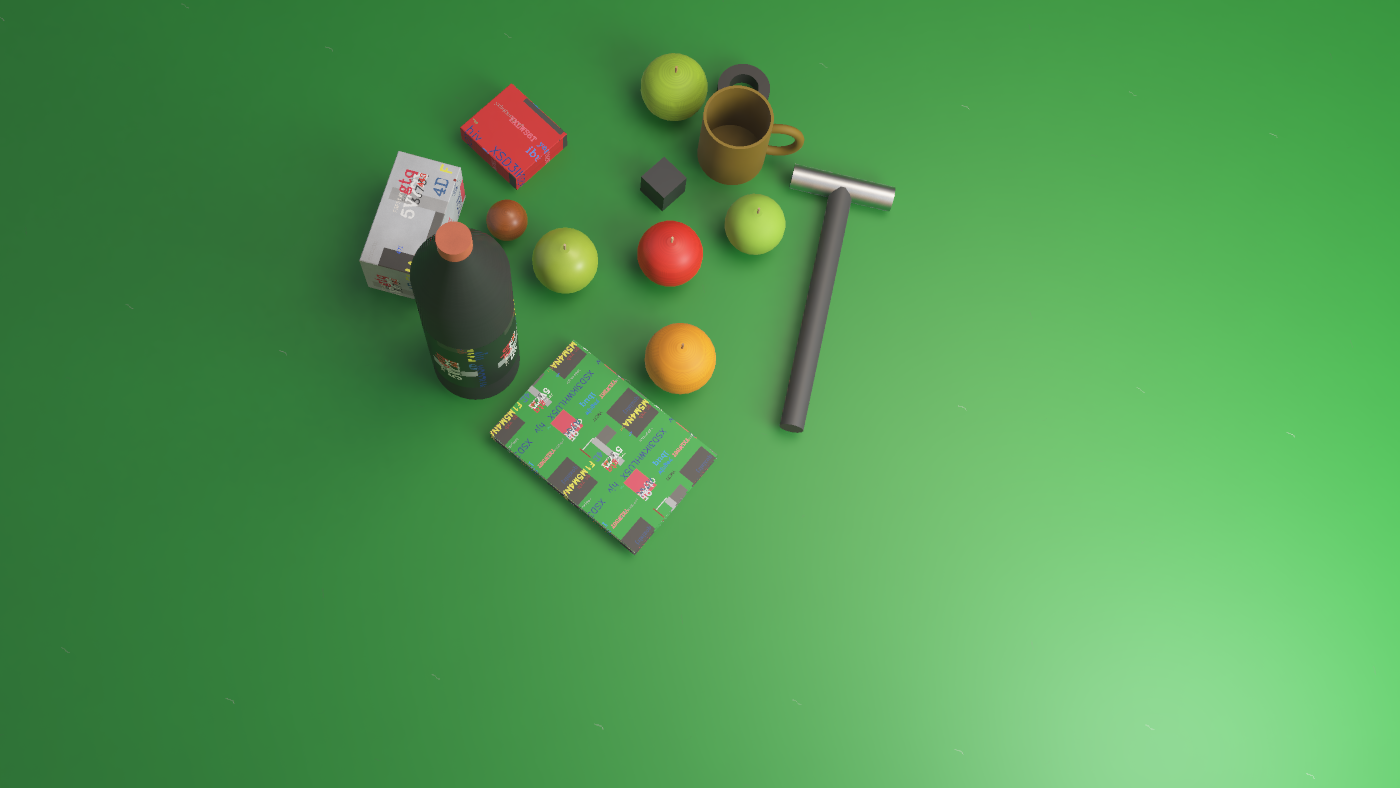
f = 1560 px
- Give the depth of the box at x=514, y=136 relative to the camera. Round it. Reply in plain English.
- Roughly 1.6m from the viewpoint.
- Where along the depth axis is the ball at x=506, y=220, counting from the camera? Round it. Reply in plain English.
- About 1.6m from the camera.
- how about the book at x=603, y=446, is it farther than 1m from the camera
Reply YES or NO.
- YES.
- Say the depth of the mug at x=740, y=127. Round it. Reply in plain English.
- The mug at x=740, y=127 sits about 1.7m away.
- In this picture, how far from the camera is the spot at pixel x=603, y=479? Round it. Reply in plain English.
- Its depth is about 1.5m.
- I want to know how far the spot at pixel x=707, y=386 is from the camera. Round it. Reply in plain English.
- 1.6m from the camera.
